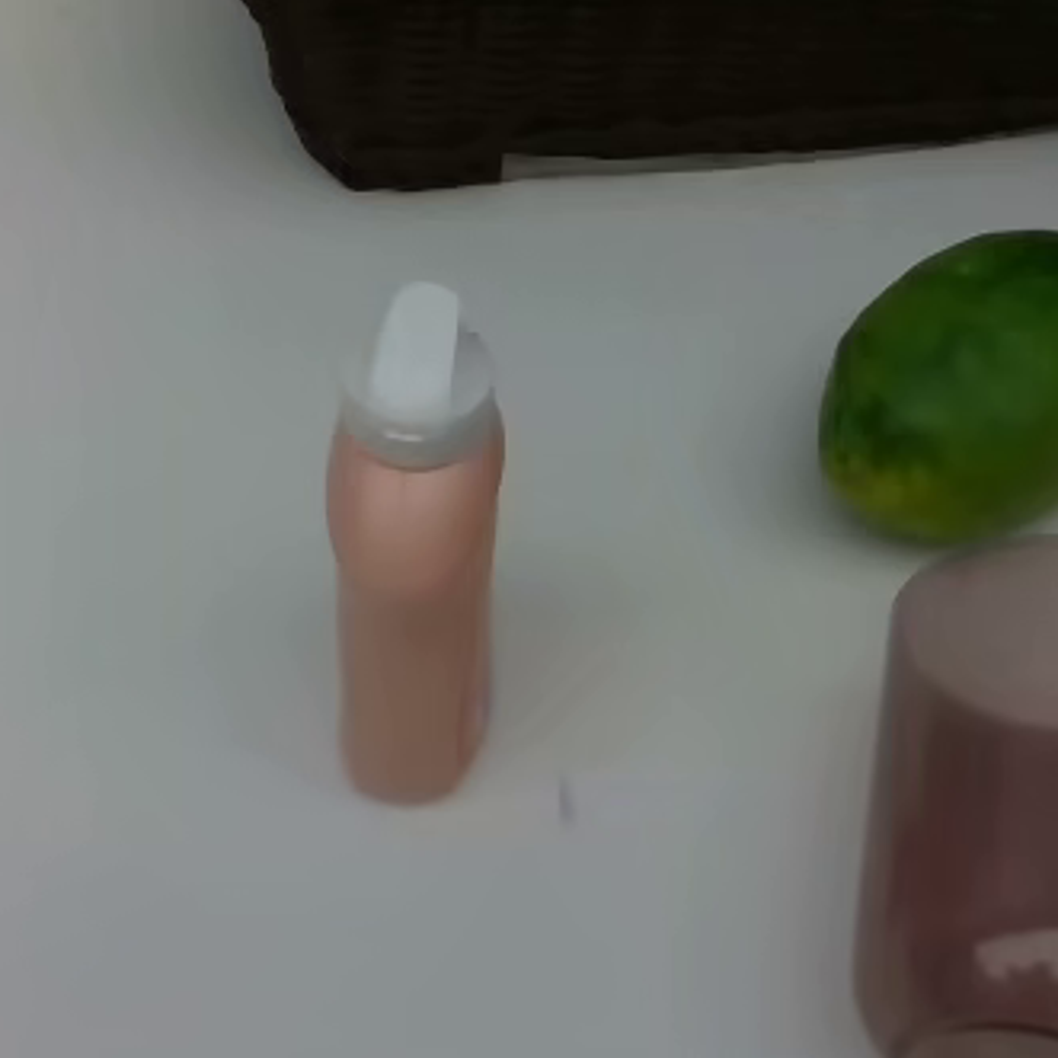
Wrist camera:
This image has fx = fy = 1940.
Moving the fruit at (992, 381) toward the bottle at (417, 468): is that a move to the left or to the right in this view?
left
Quick one: in the image, is the bottle right of the cup or left of it?
left
Based on the photo, is the bottle narrow enough to grip with fingers that open to 2 inches?
yes
Looking from the fruit at (992, 381) in the image, is the cup up or down?
down
